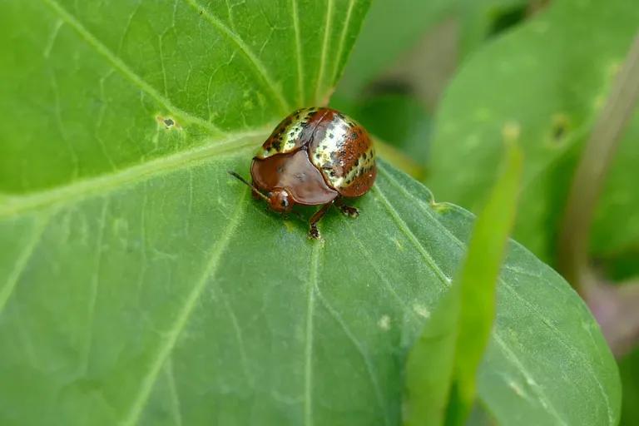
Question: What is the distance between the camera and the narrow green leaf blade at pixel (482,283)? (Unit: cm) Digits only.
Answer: 6.1

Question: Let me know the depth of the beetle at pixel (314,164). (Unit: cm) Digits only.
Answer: 8.5

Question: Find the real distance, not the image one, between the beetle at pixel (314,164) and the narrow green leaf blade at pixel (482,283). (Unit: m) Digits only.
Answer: 0.027

